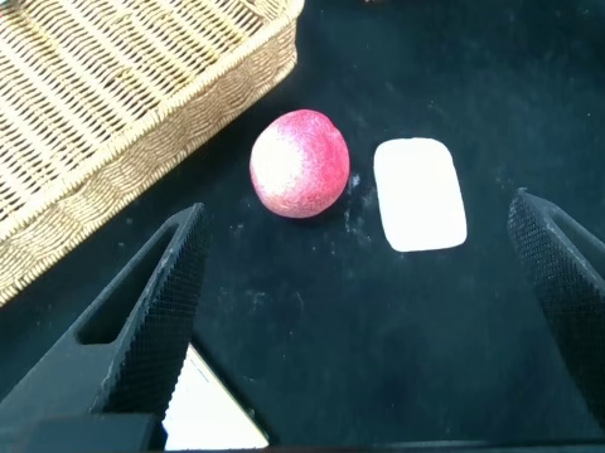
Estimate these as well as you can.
What is the distance between the camera and the spot at pixel (x=498, y=73)? Round it.
35 cm.
What distance separates the bar @ (x=420, y=193) from the camera? Round it.
30 cm.
Range to the spot at pixel (x=226, y=135)? Round it.
32 cm.
